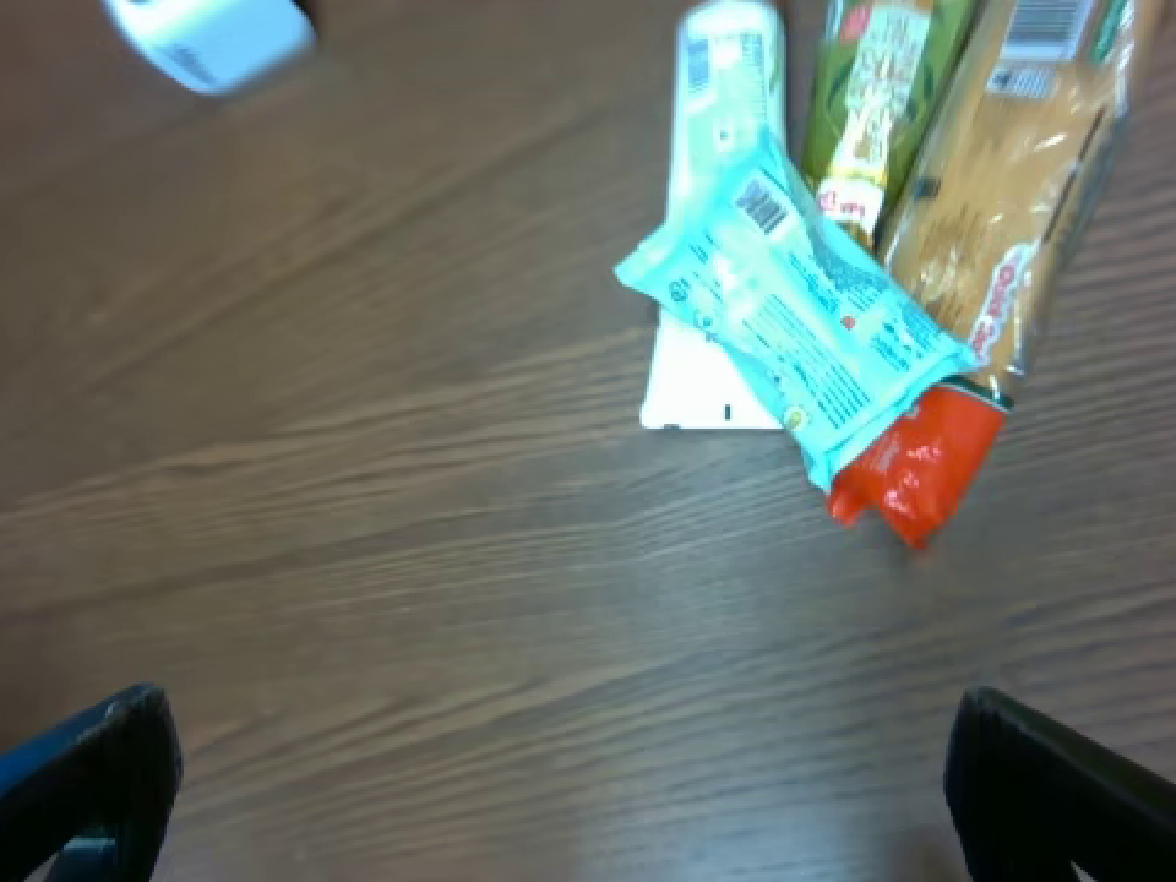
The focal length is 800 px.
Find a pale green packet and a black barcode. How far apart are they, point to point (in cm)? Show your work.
Pale green packet: at (753, 270), depth ≈ 31.7 cm
Black barcode: at (758, 207), depth ≈ 31.5 cm
Difference in the image plane ≈ 2.5 cm
Depth difference = 31.7 - 31.5 = 0.2 cm
Total distance = sqrt(difference in the image plane^2 + depth difference^2) = sqrt(2.5^2 + 0.2^2) = 2.5 cm
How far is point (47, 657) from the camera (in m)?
0.518
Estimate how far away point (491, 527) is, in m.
0.420
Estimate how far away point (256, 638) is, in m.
0.466
